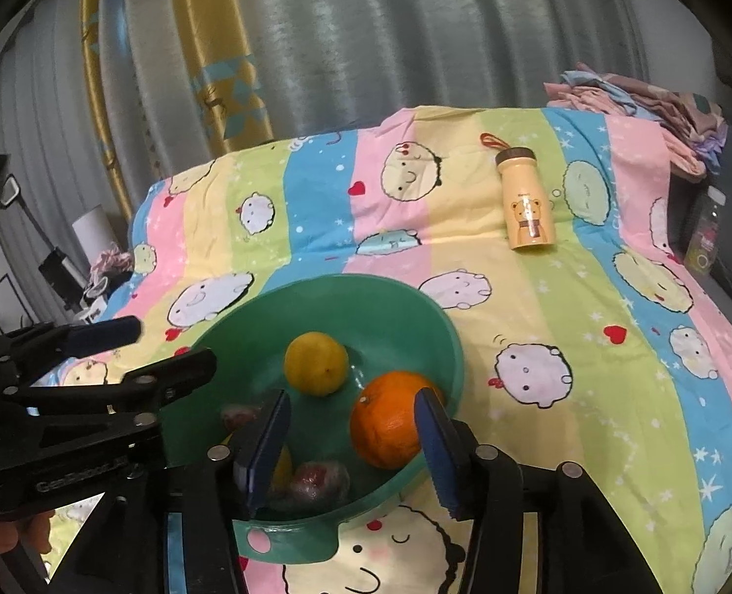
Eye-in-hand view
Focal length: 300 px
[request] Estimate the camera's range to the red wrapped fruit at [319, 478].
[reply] I'd say 15.9 cm.
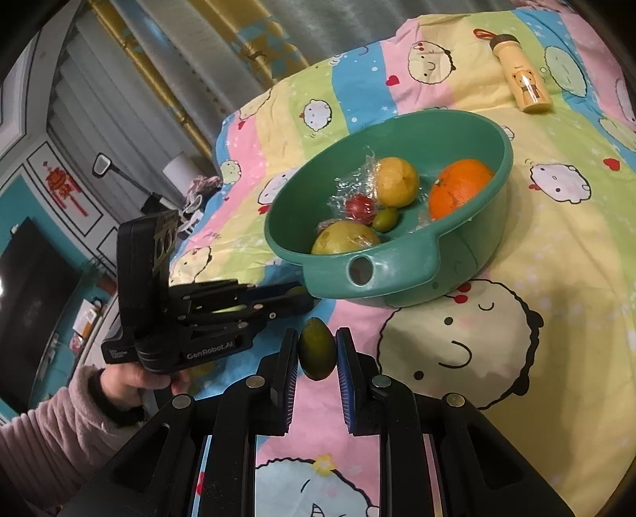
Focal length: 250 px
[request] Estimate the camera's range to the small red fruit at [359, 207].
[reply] I'd say 23.1 cm.
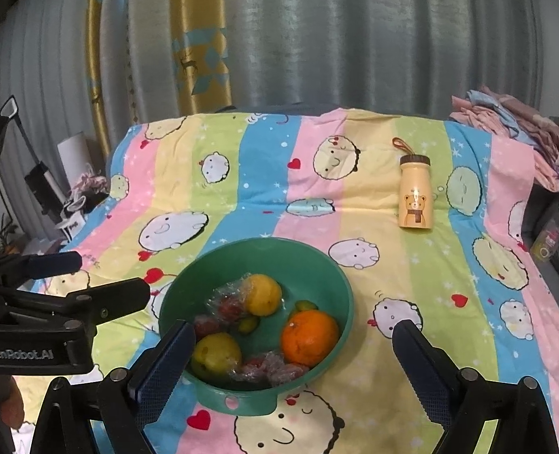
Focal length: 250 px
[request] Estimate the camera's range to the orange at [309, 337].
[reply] I'd say 22.1 cm.
